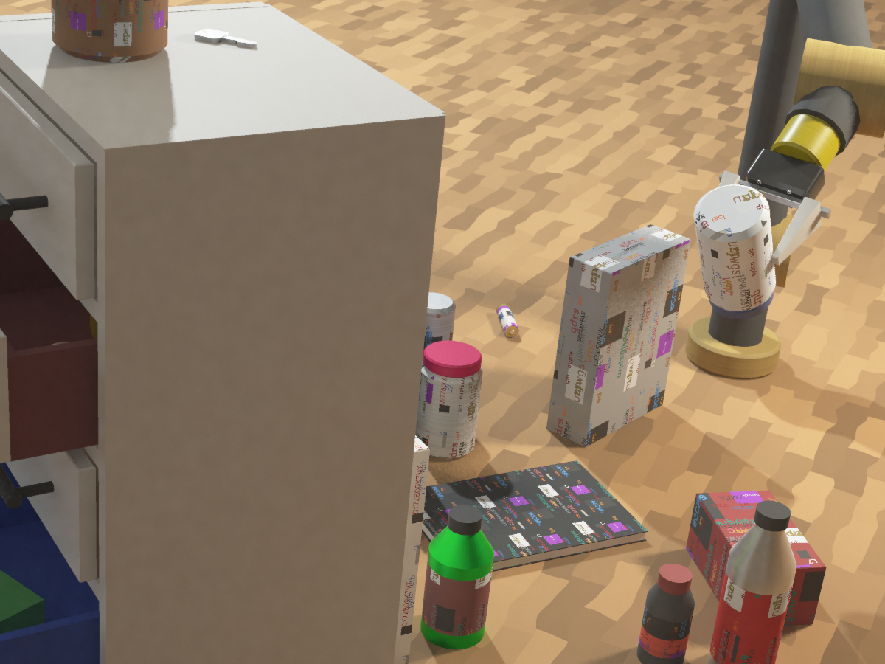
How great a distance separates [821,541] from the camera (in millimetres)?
1662

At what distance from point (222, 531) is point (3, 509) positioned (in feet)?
0.986

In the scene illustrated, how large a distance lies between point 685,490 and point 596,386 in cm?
15.1

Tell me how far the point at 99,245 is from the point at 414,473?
1.407 ft

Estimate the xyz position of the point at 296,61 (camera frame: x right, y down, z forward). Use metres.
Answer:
(-0.106, -0.196, 1.140)

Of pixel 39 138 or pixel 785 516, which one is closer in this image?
pixel 39 138

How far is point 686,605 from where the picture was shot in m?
1.414

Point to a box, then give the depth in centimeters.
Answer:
[616,333], 175.8 centimeters

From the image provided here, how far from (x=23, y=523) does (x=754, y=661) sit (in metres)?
0.653

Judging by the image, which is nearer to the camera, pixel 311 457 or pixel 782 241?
pixel 311 457

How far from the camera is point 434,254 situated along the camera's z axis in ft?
7.426

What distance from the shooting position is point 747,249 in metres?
1.528

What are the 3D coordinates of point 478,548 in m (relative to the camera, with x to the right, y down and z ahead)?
(0.032, 0.194, 1.408)

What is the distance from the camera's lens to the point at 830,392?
198.1 cm

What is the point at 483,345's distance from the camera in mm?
2010

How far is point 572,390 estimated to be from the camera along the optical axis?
1.785 m

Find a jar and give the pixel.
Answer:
(449,398)

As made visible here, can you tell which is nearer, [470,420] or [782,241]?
[782,241]

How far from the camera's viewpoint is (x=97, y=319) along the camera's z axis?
100.3 cm
